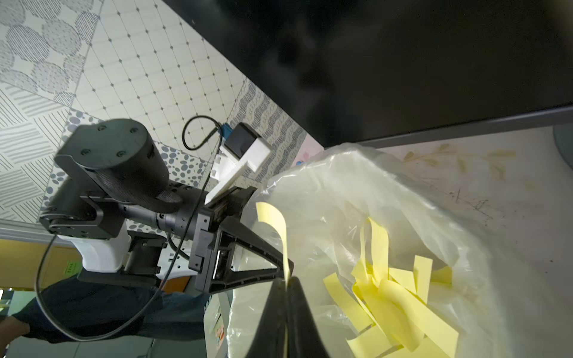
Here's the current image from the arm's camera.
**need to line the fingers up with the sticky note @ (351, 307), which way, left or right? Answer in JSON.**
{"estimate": "right"}

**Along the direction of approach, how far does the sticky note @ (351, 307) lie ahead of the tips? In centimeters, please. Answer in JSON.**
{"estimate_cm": 7.6}

